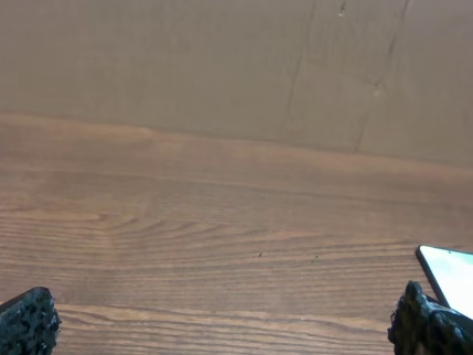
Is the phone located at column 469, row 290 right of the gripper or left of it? Right.
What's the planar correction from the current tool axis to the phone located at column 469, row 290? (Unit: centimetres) Right 24.2 cm; down 18.7 cm.
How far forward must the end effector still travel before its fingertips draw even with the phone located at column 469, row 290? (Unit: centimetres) 20.6 cm.
